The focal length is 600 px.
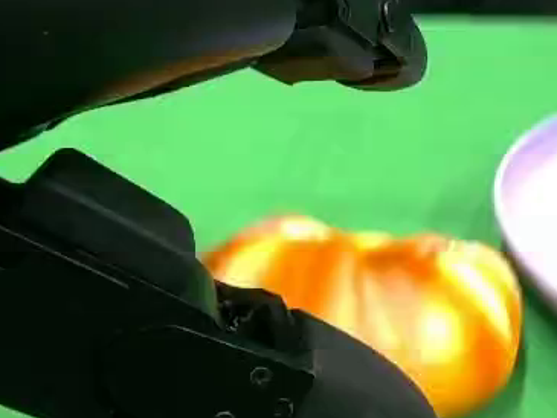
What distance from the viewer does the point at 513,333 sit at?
162mm

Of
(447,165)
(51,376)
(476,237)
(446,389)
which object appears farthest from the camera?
(447,165)

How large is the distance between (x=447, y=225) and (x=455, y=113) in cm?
12.2

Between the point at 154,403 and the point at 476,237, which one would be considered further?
the point at 476,237

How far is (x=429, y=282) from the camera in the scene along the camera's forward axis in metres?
0.16

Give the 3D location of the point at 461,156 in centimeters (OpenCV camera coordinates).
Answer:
(9.4, -2.7, 30.6)

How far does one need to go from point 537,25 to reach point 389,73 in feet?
1.35

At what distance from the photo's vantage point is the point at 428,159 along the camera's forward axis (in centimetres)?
30.6

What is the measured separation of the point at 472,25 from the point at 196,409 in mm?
493

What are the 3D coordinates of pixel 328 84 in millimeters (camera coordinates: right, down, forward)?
(35, -86, 416)

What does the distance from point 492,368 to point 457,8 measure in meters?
0.80

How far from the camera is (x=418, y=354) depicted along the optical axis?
148mm

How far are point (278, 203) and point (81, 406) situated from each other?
0.20 metres

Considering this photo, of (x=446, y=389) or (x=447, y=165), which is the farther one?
(x=447, y=165)

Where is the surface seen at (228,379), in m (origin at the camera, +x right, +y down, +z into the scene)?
(-0.007, 0.026, 0.091)

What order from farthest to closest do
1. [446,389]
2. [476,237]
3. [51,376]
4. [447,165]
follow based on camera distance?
[447,165]
[476,237]
[446,389]
[51,376]

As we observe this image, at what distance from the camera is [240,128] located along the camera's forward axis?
0.36 meters

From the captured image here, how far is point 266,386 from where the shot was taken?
0.09 metres

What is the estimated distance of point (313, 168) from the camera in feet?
1.02

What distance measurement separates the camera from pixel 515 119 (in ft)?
1.10

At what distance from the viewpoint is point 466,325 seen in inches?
6.02

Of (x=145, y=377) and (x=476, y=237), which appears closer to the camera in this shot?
(x=145, y=377)

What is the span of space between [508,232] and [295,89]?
0.785ft
